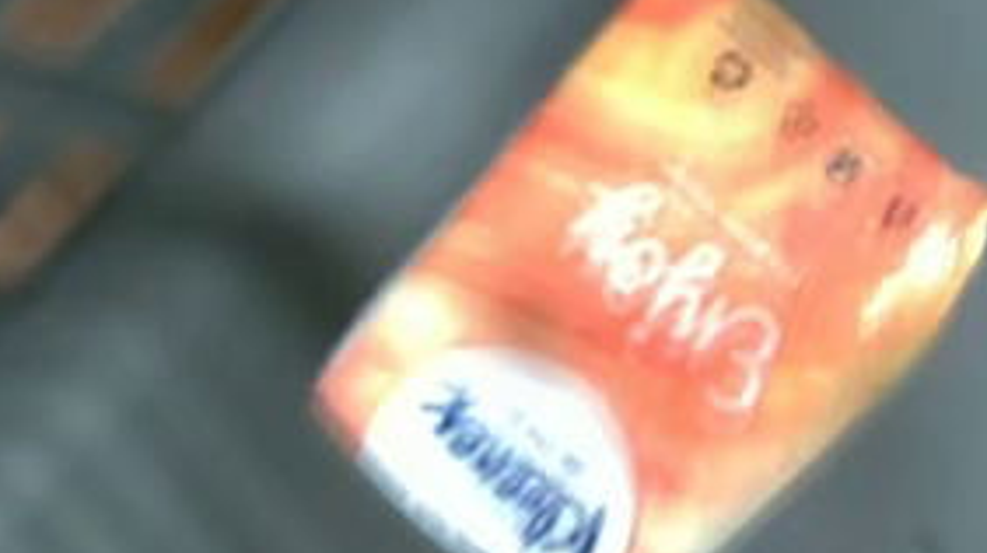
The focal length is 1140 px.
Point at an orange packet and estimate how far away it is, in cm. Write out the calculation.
Position in the image: (677, 295)
Edges: (451, 548), (855, 83)
Size in the image = √((855 − 451)² + (548 − 83)²) = 616 px
True size ≈ 7.6 cm
Distance from the camera = focal length × true size ÷ size in the image = 1140 × 7.6 ÷ 616 = 14.1 cm
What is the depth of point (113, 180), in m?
0.164
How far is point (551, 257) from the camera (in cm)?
14.1
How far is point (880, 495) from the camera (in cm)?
16.3
